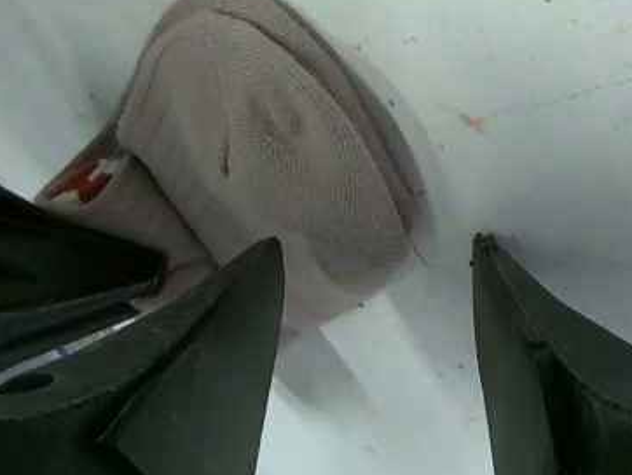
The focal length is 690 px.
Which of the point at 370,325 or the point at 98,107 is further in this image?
the point at 98,107

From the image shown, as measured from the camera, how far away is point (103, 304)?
190 millimetres

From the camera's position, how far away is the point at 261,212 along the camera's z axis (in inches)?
6.74

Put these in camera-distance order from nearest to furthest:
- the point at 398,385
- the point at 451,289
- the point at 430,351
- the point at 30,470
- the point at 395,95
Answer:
the point at 30,470, the point at 395,95, the point at 451,289, the point at 430,351, the point at 398,385

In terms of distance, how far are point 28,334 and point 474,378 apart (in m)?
0.11

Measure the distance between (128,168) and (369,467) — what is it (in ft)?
0.44

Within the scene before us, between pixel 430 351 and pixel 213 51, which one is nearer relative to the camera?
pixel 213 51

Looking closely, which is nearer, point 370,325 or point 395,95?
point 395,95

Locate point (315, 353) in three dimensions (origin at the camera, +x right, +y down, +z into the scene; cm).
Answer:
(0.0, 3.7, 22.5)

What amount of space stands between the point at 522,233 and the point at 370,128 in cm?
3.8

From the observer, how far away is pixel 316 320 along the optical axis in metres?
0.19

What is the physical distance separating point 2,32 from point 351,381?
6.23 inches

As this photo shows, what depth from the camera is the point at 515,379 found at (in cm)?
9.1

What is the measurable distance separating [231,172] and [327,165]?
31 millimetres

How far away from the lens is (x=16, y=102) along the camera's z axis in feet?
0.83

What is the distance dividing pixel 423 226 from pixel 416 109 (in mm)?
31

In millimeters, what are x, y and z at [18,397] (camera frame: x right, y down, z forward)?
(-29, 15, 73)

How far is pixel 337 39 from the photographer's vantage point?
136mm

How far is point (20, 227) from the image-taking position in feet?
0.63

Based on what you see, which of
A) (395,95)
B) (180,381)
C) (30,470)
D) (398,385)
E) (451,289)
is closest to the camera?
(30,470)

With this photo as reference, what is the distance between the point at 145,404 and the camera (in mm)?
76

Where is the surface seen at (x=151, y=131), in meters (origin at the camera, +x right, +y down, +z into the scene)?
(-0.043, -0.028, 0.183)

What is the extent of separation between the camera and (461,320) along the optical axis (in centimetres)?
16.7
